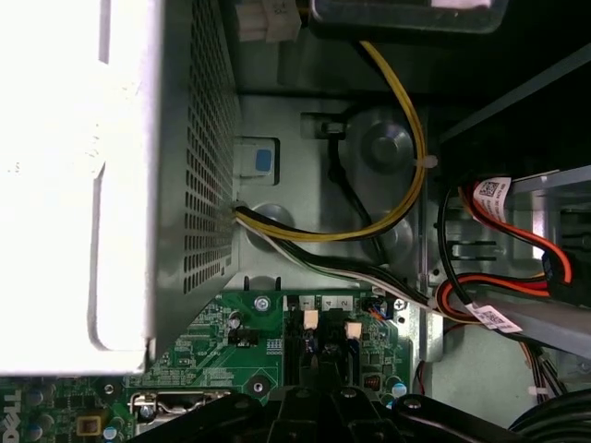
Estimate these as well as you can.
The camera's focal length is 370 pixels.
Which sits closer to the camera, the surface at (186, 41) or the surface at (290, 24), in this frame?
The surface at (186, 41).
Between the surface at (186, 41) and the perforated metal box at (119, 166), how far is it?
Around 3.2 centimeters.
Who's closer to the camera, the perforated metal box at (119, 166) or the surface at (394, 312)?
The perforated metal box at (119, 166).
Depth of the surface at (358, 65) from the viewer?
Around 16.1 centimeters.
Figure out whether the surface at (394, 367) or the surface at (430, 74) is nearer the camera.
The surface at (430, 74).
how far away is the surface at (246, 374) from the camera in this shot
Around 18.9 centimeters.
